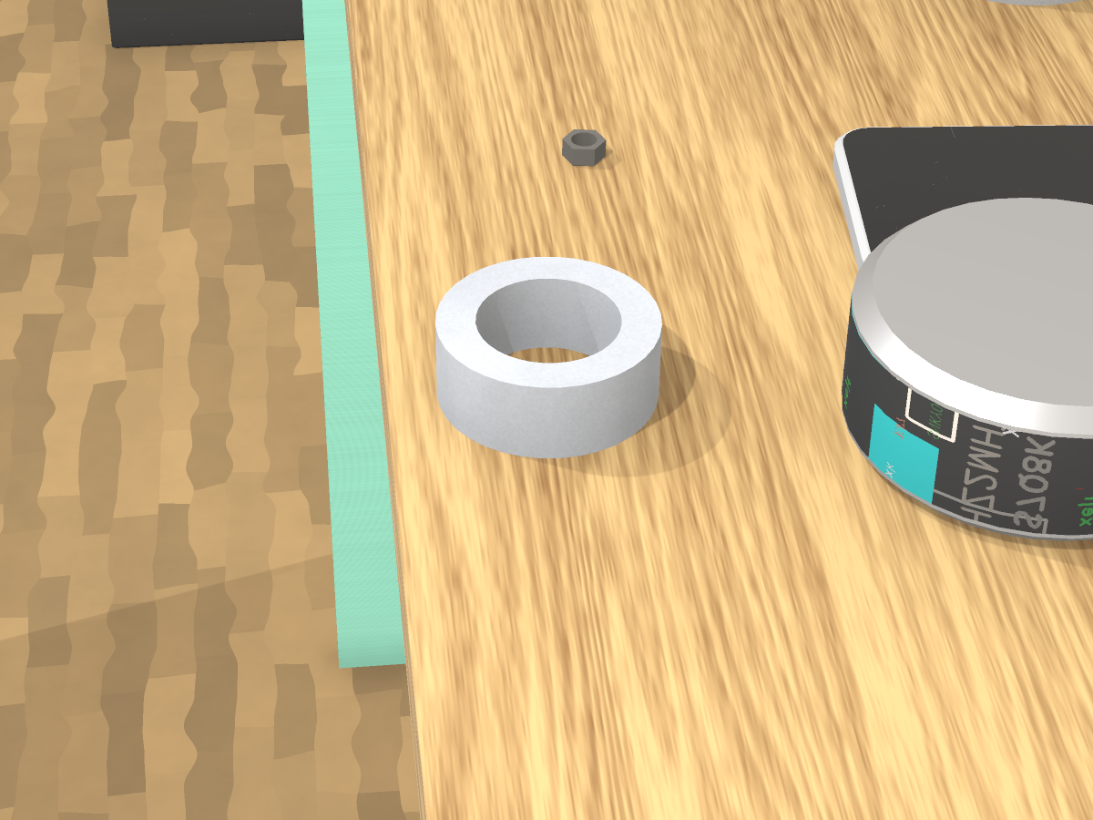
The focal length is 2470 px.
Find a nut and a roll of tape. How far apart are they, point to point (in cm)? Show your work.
Nut: pixel (584, 147), depth ≈ 62.3 cm
Roll of tape: pixel (547, 393), depth ≈ 52.0 cm
Offset across the image ≈ 6.3 cm
Depth offset = 62.3 - 52.0 = 10.3 cm
Straight-line distance = √(offset across the image² + depth offset²) = √(6.3² + 10.3²) = 12.1 cm
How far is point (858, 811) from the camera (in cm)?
45.0
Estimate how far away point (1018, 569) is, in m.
0.50
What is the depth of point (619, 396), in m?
0.53
